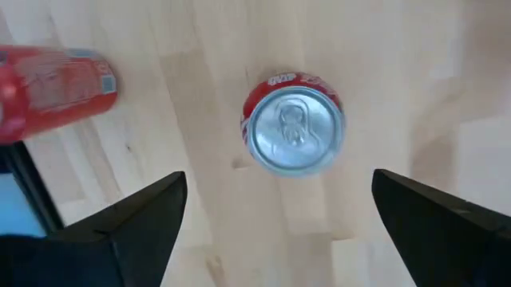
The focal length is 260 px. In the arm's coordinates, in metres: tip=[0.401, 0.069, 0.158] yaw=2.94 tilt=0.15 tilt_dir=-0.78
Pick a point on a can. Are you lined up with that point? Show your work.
Can: pixel (293, 126)
Going straight down, the gripper lands at: (282, 154)
Offset right in the image: about 0.006 m
Offset up in the image: about 0.017 m
Image right, in the arm's axes = (cos(yaw), sin(yaw)) = (cos(2.94), sin(2.94)) = (-0.980, 0.200)
Image up, in the arm's axes = (-sin(yaw), cos(yaw)) = (-0.200, -0.980)
Move = offset right * image right + offset up * image up = 0.006 * (-0.980, 0.200) + 0.017 * (-0.200, -0.980) = (-0.009, -0.015) m
Target = tip + move = (0.401, 0.069) + (-0.009, -0.015) = (0.392, 0.054) m
Distance to move = sqrt((-0.009)^2 + (-0.015)^2) = 0.017 m
Lined up (within 0.02 m)? 0.017 < 0.02, so yes
